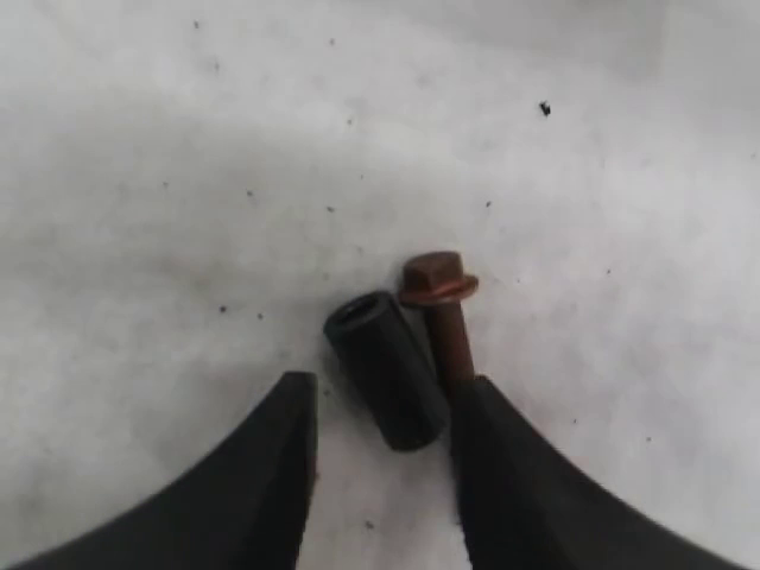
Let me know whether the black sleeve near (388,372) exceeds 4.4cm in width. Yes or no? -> No.
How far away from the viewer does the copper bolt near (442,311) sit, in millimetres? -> Around 143mm.
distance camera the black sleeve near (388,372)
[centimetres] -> Around 13.0cm.
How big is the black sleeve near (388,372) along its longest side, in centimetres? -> Around 3.7cm.
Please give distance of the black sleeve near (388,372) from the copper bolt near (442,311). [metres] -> Around 0.022m.
